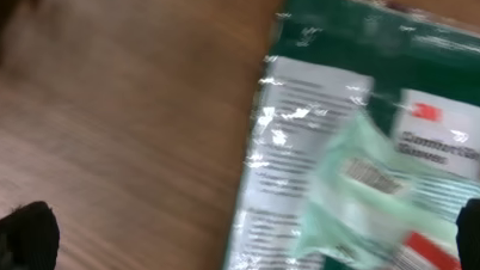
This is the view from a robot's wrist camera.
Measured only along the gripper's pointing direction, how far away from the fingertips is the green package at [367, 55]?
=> 13.1 cm
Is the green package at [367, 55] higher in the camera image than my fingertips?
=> yes
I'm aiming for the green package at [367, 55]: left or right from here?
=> right
